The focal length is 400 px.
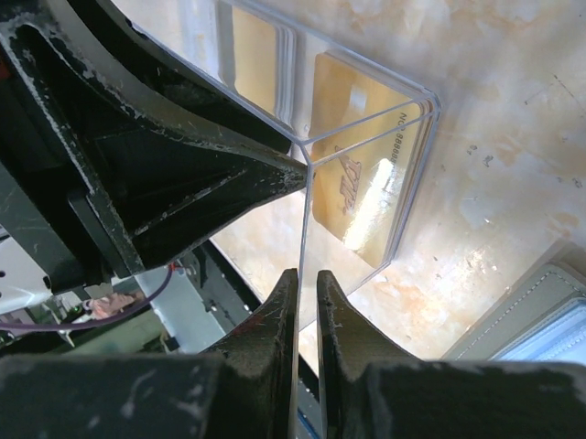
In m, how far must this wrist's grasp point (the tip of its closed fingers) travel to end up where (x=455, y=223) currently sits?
0.06

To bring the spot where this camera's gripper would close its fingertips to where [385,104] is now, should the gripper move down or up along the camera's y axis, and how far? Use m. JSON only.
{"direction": "up", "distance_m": 0.064}

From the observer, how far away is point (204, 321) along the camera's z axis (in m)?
0.58

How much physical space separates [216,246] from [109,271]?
0.27 meters

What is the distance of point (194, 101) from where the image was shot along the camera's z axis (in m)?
0.16

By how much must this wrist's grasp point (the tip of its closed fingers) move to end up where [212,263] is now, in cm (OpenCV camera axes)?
(-9.5, 2.8, 29.9)

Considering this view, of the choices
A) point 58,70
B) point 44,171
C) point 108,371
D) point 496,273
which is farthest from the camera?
point 496,273

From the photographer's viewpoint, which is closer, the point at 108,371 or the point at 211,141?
the point at 108,371

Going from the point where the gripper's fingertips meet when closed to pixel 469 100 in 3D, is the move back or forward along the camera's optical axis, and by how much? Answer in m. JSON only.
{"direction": "back", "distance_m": 0.021}

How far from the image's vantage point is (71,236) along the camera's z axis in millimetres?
132

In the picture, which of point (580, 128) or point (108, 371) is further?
point (580, 128)

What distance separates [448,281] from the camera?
16.9cm

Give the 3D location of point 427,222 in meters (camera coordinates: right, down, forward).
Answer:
(0.057, 0.001, 0.165)

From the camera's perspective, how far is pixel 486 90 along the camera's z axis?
12.1 centimetres

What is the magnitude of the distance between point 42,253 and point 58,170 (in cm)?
2.7

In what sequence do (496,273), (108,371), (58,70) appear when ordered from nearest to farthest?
(108,371) → (58,70) → (496,273)

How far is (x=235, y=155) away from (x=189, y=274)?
1.328 feet

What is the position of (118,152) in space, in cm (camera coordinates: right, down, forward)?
(-5.3, -2.1, 12.5)

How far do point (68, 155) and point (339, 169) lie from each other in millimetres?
104

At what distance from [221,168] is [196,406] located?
12.1 centimetres

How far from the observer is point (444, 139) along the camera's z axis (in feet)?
0.46

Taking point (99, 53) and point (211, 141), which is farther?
point (211, 141)

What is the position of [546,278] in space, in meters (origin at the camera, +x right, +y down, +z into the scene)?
(0.083, 0.019, 0.123)

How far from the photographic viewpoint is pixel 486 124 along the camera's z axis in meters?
0.13

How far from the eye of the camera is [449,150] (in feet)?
0.47

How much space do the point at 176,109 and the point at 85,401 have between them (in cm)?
10.8

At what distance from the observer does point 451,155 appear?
14.2 centimetres
